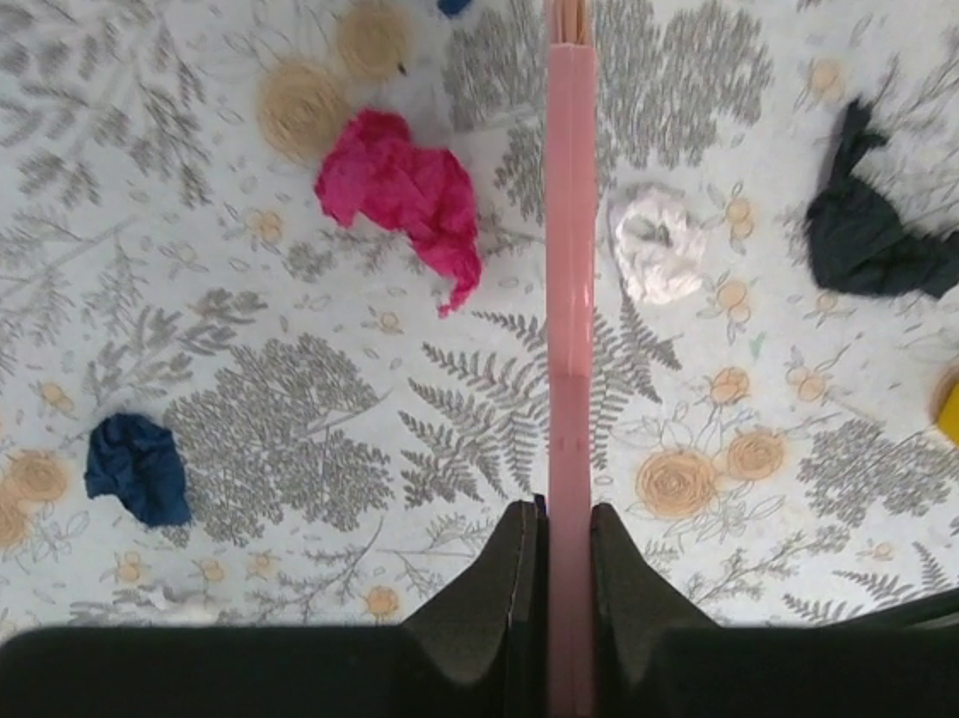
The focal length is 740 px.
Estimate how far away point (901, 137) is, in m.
0.302
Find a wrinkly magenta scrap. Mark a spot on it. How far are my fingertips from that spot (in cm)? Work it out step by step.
Where the fingertips would meet: pixel (569, 509), depth ≈ 14.9 cm
Wrinkly magenta scrap: pixel (388, 179), depth ≈ 29.6 cm
Ahead = object depth - fingertip depth = 29.6 - 14.9 = 14.7 cm
Right of the fingertips ≈ -7.6 cm
Down from the fingertips ≈ -11.5 cm
Straight-line distance = √(ahead² + right² + down²) = √(14.7² + (-7.6)² + (-11.5)²) = 20.2 cm
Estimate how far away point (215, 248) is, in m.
0.327
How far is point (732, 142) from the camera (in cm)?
30.4
